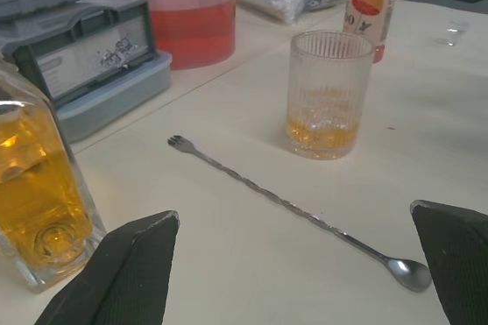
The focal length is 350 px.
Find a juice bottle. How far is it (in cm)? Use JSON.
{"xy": [370, 8], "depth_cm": 43.2}
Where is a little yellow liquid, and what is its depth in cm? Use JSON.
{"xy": [32, 201], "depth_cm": 17.9}
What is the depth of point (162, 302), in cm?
8.2
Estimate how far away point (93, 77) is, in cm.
34.0
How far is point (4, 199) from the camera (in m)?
0.170
